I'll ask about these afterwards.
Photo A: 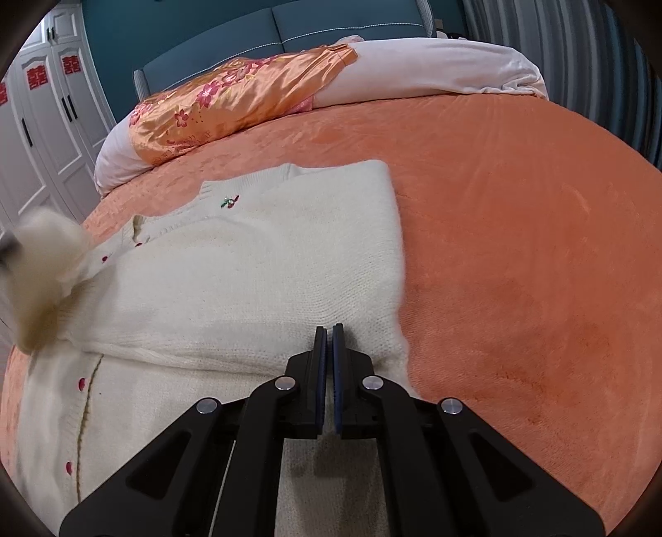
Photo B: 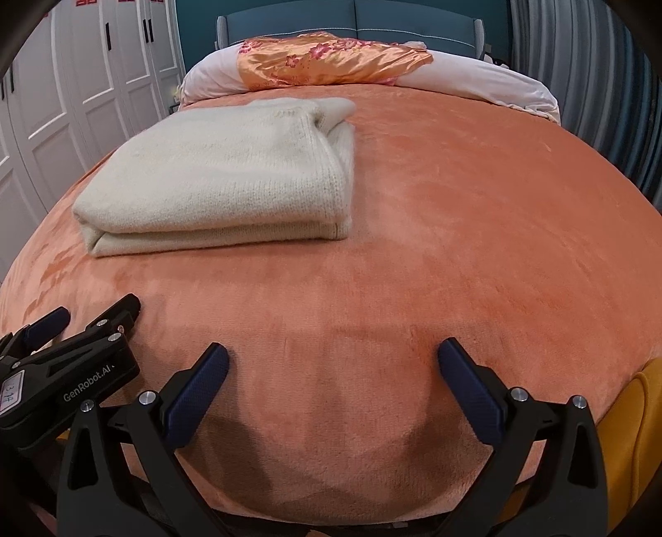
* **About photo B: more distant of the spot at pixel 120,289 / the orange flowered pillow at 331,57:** the orange flowered pillow at 331,57
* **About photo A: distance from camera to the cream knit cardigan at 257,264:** 6.7 in
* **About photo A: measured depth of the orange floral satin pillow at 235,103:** 22.0 in
